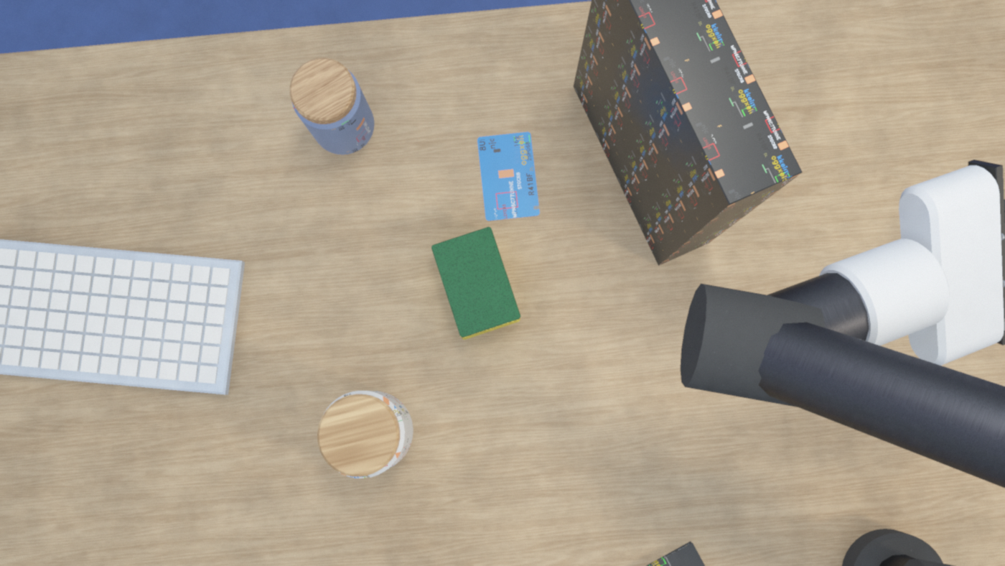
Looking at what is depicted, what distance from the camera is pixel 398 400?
867 mm

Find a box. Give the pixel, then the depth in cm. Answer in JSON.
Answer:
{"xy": [679, 119], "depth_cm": 63.1}

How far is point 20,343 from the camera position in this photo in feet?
2.85

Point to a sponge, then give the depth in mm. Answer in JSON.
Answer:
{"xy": [476, 283], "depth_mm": 852}

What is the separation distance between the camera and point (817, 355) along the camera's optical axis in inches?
20.61

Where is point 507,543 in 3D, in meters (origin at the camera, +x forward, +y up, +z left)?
(0.860, -0.247, -0.005)

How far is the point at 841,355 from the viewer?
1.699ft

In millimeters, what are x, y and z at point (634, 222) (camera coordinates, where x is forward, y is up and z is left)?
(898, 60, -131)

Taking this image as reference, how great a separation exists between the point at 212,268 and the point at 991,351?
762 mm

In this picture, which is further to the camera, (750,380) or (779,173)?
(779,173)

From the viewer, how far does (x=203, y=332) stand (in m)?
0.87

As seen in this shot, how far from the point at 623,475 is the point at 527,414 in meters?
0.11

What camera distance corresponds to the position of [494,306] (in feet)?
2.79

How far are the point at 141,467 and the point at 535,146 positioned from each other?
0.50 metres

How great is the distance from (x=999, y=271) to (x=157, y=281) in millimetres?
720

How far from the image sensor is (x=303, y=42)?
0.92 meters

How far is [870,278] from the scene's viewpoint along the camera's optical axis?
567 millimetres

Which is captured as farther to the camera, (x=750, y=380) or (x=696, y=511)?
(x=696, y=511)
